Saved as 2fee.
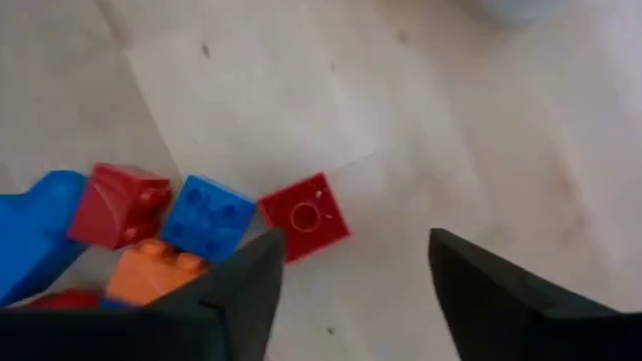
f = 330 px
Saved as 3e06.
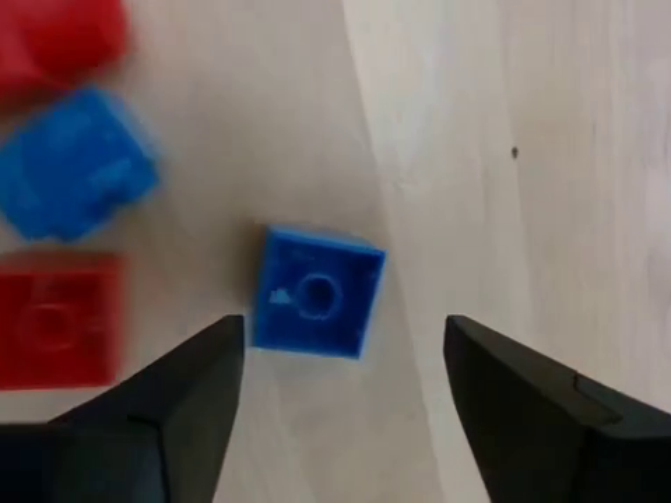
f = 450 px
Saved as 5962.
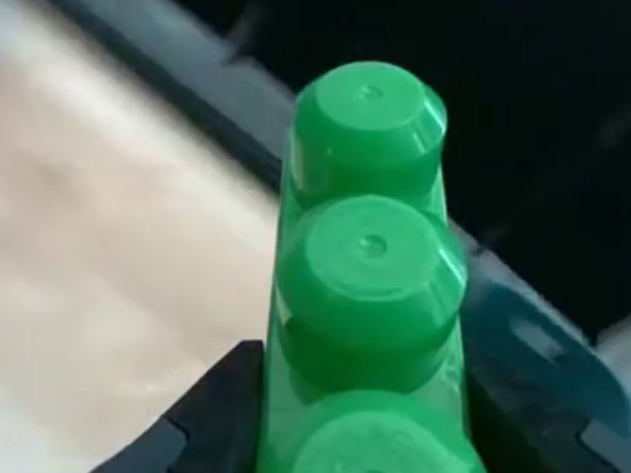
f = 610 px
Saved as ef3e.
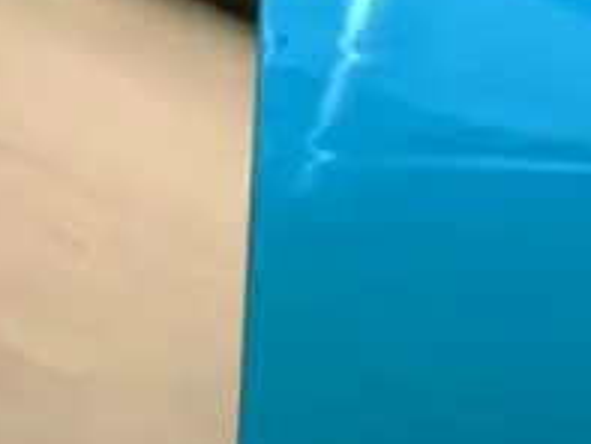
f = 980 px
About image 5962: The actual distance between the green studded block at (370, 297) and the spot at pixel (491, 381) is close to 2cm.
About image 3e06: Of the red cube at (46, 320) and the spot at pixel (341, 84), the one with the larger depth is the spot at pixel (341, 84).
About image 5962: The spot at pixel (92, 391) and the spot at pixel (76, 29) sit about 32cm from each other.
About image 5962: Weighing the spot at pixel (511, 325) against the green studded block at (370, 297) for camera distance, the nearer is the green studded block at (370, 297).
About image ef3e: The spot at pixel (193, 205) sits 28cm from the camera.
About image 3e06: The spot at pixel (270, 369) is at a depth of 15cm.
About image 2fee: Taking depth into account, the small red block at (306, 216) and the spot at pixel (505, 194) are 11cm apart.
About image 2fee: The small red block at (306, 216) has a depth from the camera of 15cm.
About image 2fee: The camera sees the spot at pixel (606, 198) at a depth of 18cm.
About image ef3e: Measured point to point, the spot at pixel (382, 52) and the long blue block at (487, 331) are 2cm apart.
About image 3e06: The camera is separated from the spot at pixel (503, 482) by 8cm.
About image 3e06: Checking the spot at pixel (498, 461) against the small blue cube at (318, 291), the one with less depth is the spot at pixel (498, 461).
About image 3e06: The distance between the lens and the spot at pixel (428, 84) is 14cm.
